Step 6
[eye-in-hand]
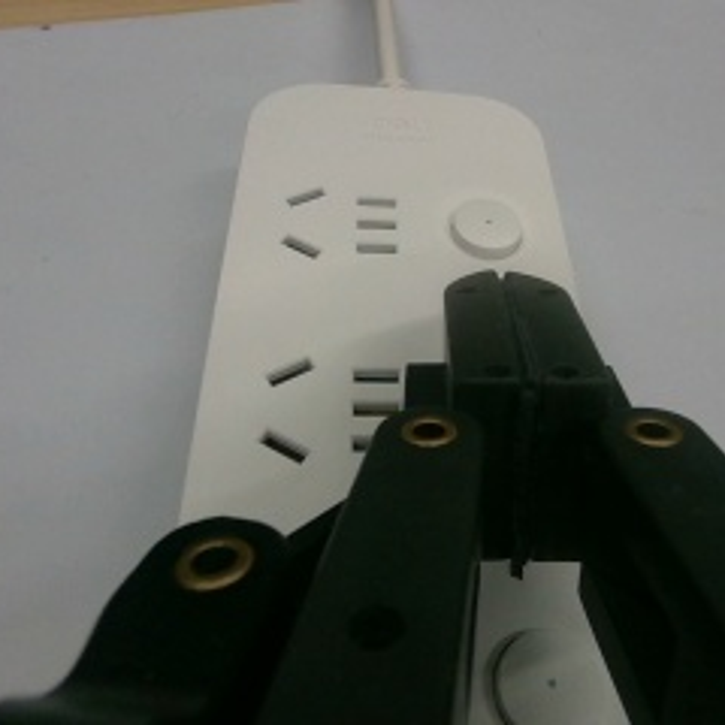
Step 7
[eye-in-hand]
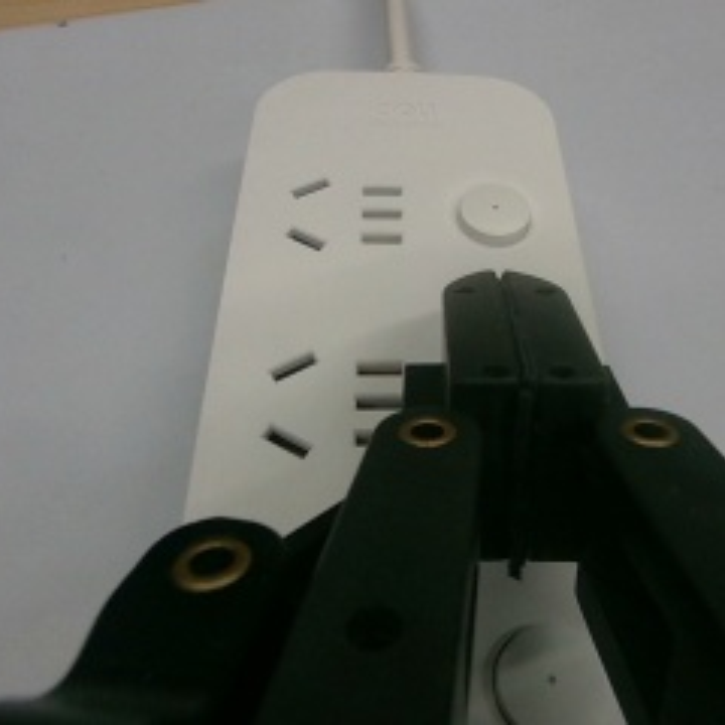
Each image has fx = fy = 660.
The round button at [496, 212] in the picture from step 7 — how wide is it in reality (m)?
0.014 m.
